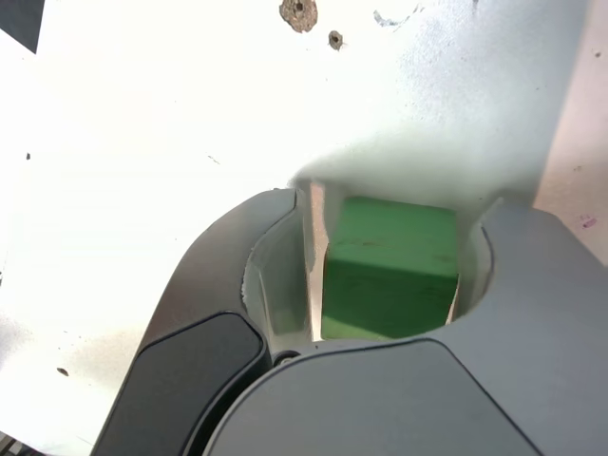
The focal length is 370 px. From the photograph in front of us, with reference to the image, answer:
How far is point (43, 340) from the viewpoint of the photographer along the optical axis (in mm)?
274

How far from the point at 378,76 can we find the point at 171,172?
9.4 centimetres

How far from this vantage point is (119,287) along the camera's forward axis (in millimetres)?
213

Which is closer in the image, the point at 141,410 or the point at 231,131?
the point at 141,410

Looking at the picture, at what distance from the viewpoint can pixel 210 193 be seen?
0.160 meters

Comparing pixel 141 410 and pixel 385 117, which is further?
pixel 385 117

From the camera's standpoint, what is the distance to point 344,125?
12.9cm

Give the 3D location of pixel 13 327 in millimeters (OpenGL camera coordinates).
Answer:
(-215, -74, -274)

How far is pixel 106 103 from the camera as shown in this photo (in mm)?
148

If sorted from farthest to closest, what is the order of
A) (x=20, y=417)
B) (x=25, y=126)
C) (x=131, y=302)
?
1. (x=20, y=417)
2. (x=131, y=302)
3. (x=25, y=126)

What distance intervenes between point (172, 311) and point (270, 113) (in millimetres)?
83

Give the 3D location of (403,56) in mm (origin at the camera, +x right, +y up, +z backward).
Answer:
(31, 53, -113)

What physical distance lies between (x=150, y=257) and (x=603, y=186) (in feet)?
0.633

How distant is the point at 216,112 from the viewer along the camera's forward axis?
0.139m

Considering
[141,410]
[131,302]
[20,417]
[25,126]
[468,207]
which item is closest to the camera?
[141,410]

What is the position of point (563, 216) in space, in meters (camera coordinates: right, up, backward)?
(0.090, 0.004, -0.127)

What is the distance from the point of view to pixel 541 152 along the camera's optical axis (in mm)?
117

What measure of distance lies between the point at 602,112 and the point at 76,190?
0.692 ft

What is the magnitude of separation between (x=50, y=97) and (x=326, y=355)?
162 mm

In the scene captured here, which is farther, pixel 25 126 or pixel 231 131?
pixel 25 126

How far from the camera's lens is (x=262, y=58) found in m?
0.124

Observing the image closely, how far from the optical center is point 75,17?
0.132m

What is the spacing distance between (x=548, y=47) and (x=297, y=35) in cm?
7.2
